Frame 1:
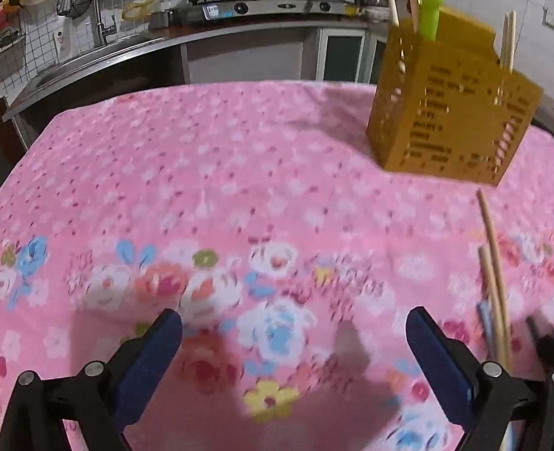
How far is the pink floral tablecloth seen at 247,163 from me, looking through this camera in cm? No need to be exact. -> About 24cm
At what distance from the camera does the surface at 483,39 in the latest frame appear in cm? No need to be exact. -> About 19cm
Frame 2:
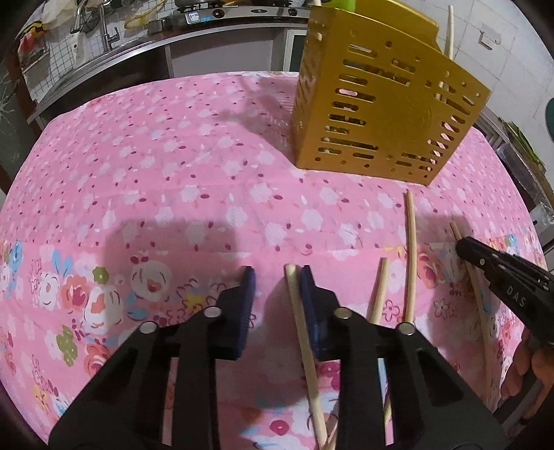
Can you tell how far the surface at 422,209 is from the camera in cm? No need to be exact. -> About 17cm
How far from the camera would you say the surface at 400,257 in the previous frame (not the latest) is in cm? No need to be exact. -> About 18cm
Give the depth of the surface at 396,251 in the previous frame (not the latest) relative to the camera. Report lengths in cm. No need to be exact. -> About 18cm
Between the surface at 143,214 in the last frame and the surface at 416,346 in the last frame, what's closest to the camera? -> The surface at 416,346 in the last frame
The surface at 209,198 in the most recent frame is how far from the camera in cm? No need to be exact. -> About 15cm
